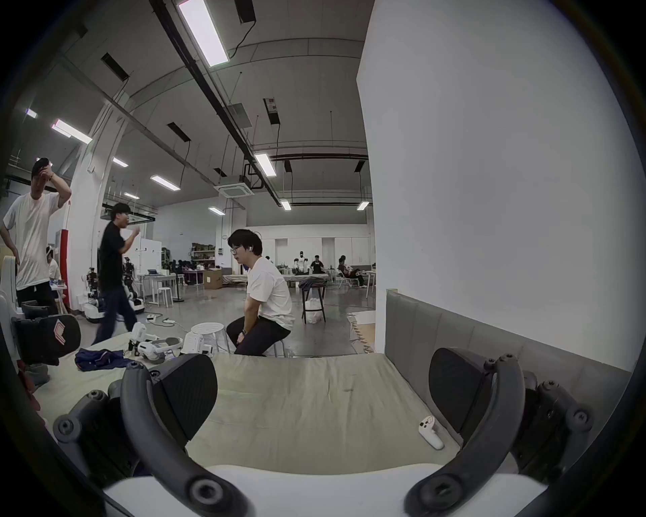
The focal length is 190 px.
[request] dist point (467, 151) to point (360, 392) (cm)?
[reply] 96.8 centimeters
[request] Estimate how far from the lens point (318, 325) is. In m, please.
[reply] 3.090 meters
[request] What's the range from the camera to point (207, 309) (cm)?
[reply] 383.0 centimeters
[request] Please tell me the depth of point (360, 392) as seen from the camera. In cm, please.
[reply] 66.0 centimeters
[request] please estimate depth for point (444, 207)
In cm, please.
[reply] 59.1 centimeters
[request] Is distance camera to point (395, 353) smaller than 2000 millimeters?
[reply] yes
